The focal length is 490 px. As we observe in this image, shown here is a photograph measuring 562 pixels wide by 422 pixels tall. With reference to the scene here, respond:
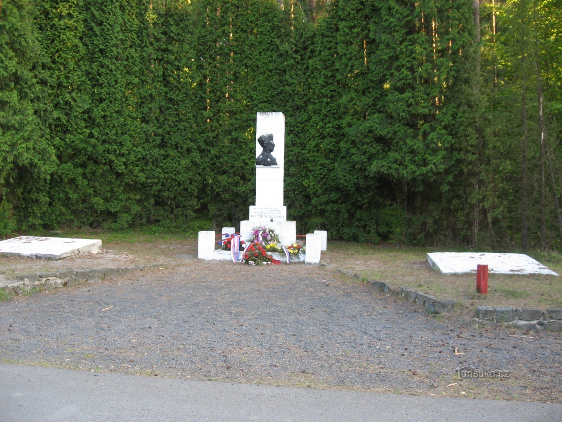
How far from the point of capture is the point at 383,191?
14406 millimetres

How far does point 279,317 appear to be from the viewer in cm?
615

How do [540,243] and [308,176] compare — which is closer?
[540,243]

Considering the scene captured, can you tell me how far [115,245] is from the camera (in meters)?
12.3

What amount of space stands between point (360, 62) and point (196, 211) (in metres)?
7.54

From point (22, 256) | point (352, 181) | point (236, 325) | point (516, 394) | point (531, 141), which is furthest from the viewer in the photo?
point (352, 181)

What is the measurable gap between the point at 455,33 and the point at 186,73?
8.28 metres

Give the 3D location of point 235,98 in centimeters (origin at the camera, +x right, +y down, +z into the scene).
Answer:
(-149, -366, 1580)

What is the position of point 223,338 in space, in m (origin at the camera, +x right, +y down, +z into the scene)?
(-0.62, 1.38, 5.25)

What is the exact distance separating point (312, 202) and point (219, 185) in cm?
315

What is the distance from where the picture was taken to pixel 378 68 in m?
13.1

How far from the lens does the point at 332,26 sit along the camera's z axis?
14.5m

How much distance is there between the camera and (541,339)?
5.30 m

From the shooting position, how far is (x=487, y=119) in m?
12.1

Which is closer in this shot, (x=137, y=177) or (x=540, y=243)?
(x=540, y=243)

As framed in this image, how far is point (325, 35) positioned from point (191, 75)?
14.7 ft

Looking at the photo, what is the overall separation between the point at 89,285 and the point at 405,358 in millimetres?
5449

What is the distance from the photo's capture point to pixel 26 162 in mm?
12070

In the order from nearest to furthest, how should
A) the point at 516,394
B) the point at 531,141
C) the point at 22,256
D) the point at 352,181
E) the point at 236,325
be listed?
the point at 516,394, the point at 236,325, the point at 22,256, the point at 531,141, the point at 352,181

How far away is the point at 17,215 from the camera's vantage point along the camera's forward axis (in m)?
14.1

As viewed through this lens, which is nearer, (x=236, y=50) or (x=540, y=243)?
(x=540, y=243)

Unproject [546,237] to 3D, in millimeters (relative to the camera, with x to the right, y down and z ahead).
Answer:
(6167, 605, 11281)

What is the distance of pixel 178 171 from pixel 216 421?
42.0 ft
